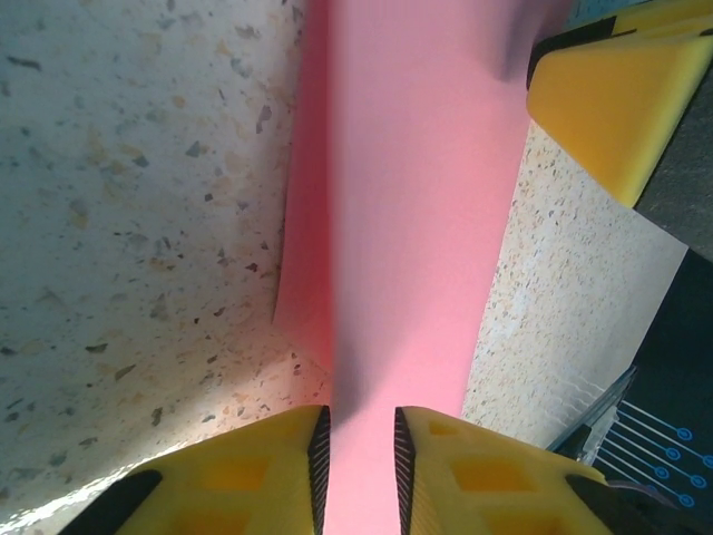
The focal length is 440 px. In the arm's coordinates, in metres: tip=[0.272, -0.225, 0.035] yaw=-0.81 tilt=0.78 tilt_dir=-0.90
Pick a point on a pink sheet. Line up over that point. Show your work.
Pink sheet: at (412, 123)
Where the gripper would land: (290, 365)
Gap right in the image ≈ 0.038 m
Gap up in the image ≈ 0.054 m
Image right, in the arm's axes = (cos(yaw), sin(yaw)) = (cos(-0.81), sin(-0.81)) = (0.689, -0.724)
Image up, in the arm's axes = (-sin(yaw), cos(yaw)) = (0.724, 0.689)
Move = gap right × image right + gap up × image up = 0.038 × (0.689, -0.724) + 0.054 × (0.724, 0.689) = (0.065, 0.010) m
Goal = tip + move = (0.272, -0.225) + (0.065, 0.010) = (0.337, -0.215) m
Distance to move = √(0.065² + 0.010²) = 0.066 m
Lined up before moving (within 0.02 m)? 0.066 ≥ 0.02, so no
